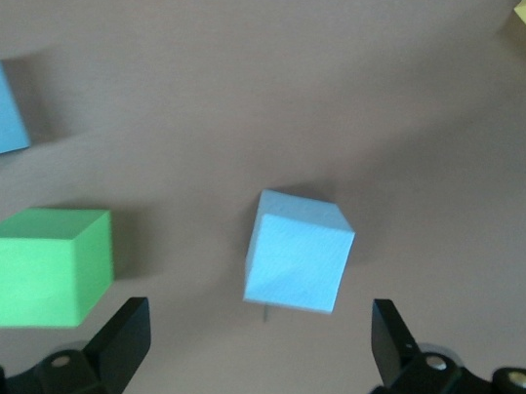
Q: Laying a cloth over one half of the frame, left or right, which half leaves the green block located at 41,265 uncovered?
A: Right
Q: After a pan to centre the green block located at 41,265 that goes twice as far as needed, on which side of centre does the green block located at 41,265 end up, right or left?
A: Right
